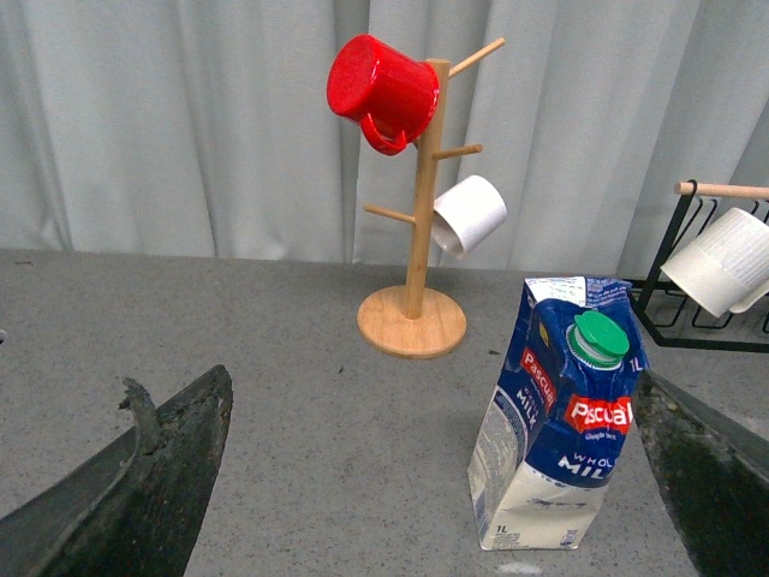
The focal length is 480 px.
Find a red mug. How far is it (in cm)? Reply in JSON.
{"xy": [381, 88], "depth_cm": 37.1}
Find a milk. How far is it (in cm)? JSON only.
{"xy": [560, 432], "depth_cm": 26.6}
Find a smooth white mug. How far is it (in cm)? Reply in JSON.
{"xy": [471, 214], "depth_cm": 49.6}
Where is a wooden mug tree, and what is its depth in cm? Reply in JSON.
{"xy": [413, 241], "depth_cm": 51.4}
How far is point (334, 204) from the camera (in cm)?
64.5
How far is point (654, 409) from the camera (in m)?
0.093
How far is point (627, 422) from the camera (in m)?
0.259
